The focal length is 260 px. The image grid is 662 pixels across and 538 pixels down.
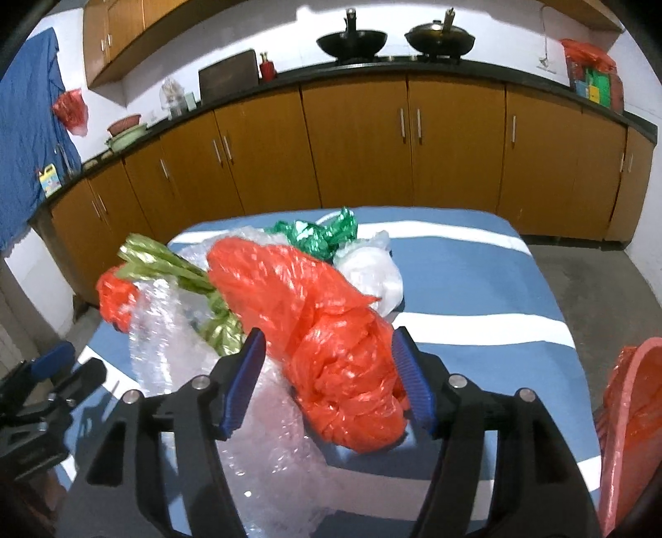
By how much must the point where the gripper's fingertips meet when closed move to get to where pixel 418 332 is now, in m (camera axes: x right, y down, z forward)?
(0.070, 0.012, 0.059)

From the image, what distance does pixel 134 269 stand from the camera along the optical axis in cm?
17.3

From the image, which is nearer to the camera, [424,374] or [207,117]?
[424,374]

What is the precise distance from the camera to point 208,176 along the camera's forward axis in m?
1.039

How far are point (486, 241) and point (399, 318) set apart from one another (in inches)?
5.95

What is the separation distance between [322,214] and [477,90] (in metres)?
0.789

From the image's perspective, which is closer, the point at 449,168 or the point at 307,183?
the point at 449,168

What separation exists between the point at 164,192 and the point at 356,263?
138.7 centimetres

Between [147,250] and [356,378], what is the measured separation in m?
0.177

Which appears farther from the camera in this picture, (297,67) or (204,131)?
(297,67)

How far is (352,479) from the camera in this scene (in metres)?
0.113

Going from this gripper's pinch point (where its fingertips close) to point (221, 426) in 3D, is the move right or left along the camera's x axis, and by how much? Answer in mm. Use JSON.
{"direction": "left", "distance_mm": 32}

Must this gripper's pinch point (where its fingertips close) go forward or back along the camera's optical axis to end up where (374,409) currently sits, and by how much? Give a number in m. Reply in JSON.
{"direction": "back", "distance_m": 0.029}

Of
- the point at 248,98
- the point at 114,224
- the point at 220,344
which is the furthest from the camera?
the point at 114,224

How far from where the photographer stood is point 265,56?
100.2 centimetres

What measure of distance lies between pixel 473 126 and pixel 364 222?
750 millimetres

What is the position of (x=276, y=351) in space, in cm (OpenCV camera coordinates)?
(-2.7, 4.3, 12.6)

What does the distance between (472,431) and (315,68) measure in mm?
1553

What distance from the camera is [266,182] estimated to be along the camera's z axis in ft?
3.336

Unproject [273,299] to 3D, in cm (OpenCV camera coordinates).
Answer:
(-2.7, 1.4, 12.4)

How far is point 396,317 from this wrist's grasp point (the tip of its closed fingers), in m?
0.093

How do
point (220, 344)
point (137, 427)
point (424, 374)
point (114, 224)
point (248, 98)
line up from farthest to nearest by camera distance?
point (114, 224) → point (248, 98) → point (220, 344) → point (424, 374) → point (137, 427)

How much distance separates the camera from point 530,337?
0.153 m

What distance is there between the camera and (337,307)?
4.60 inches

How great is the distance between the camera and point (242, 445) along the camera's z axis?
90 mm

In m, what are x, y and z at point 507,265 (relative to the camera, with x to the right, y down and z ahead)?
(0.188, -0.005, 0.220)

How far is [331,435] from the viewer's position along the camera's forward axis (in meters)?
0.109
